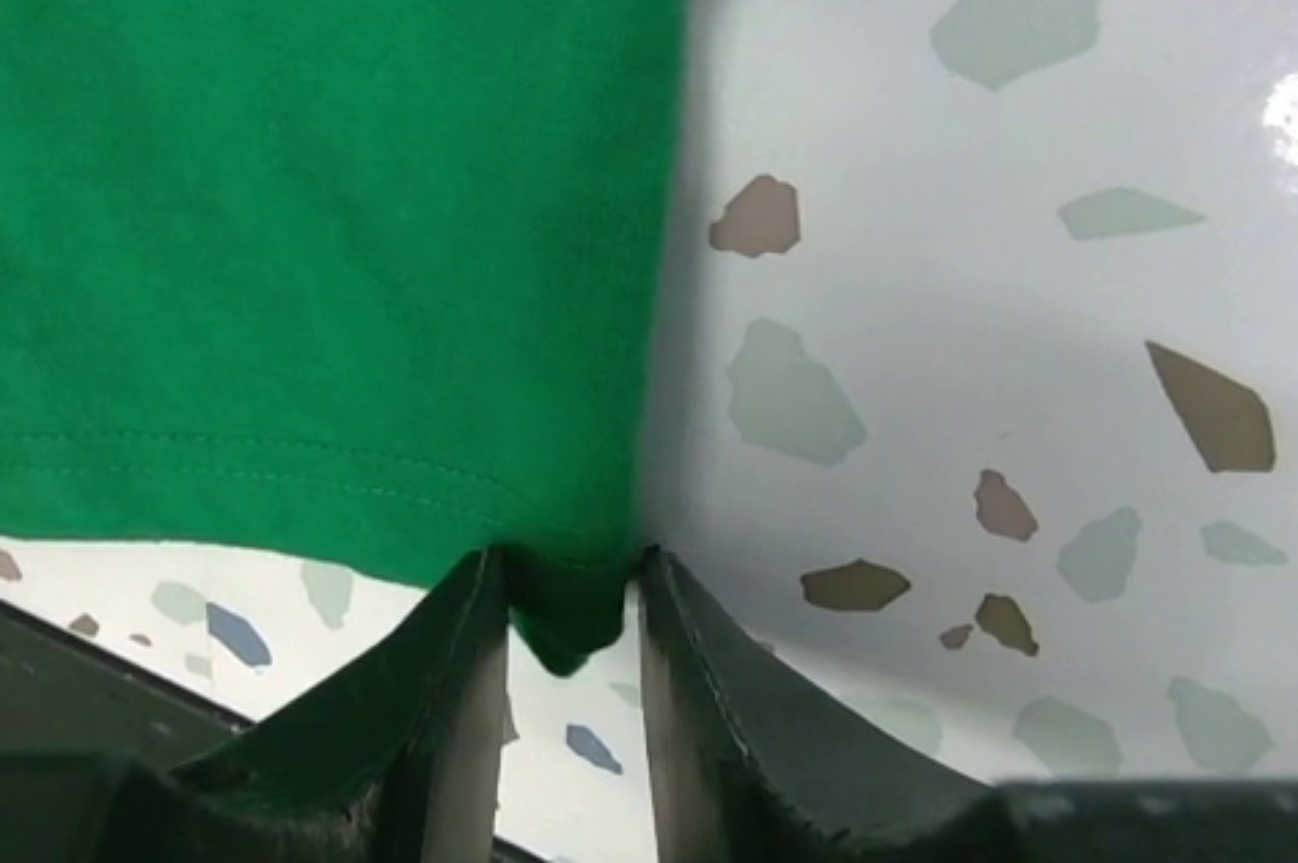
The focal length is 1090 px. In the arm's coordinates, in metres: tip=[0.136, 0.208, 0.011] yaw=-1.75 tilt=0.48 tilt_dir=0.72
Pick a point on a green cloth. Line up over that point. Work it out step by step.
Green cloth: pixel (177, 144)
Where the gripper would land: (570, 572)
Error right in the picture ≈ -0.053 m
Error up in the picture ≈ 0.055 m
Picture right, in the arm's axes = (cos(yaw), sin(yaw)) = (cos(-1.75), sin(-1.75)) = (-0.178, -0.984)
Picture up, in the arm's axes = (-sin(yaw), cos(yaw)) = (0.984, -0.178)
Move = error right × picture right + error up × picture up = -0.053 × (-0.178, -0.984) + 0.055 × (0.984, -0.178) = (0.064, 0.042) m
Goal = tip + move = (0.136, 0.208) + (0.064, 0.042) = (0.200, 0.250) m
Distance to move = √(0.064² + 0.042²) = 0.077 m
Lined up before moving (within 0.02 m)? 0.077 ≥ 0.02, so no
